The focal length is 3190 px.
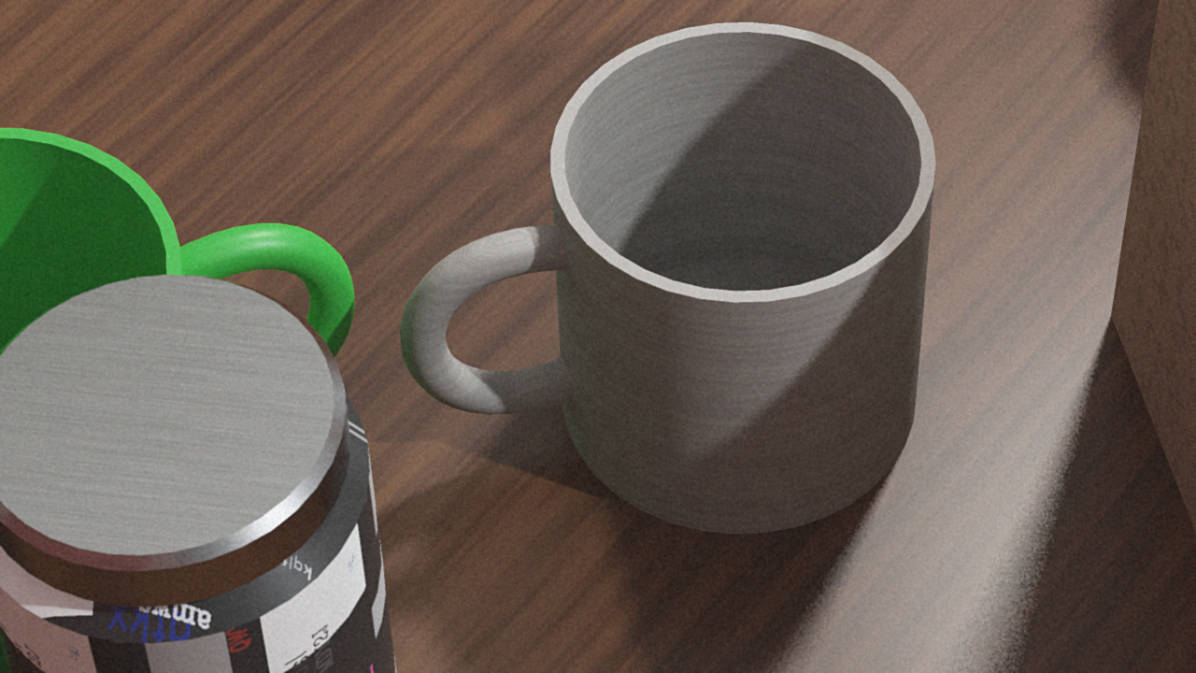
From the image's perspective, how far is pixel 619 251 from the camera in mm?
745

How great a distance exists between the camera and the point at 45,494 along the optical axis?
1.888ft

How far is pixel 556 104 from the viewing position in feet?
2.639

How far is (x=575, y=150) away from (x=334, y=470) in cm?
13.8

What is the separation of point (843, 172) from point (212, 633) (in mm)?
215

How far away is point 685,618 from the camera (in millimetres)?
701

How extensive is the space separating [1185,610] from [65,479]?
258 mm

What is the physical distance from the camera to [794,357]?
0.671 meters

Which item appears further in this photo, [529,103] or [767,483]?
[529,103]

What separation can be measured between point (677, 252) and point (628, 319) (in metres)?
0.089

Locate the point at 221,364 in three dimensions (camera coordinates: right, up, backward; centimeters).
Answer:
(-7.0, -0.5, -59.5)

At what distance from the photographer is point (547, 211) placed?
78.1cm

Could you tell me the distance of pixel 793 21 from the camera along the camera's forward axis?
0.822 meters

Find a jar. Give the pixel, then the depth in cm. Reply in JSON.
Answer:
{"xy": [184, 490], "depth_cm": 57.6}

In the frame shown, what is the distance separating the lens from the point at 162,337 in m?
0.599

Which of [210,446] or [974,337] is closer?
[210,446]

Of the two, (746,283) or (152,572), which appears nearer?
(152,572)

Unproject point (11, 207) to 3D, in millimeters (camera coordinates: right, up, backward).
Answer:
(-129, 28, -706)
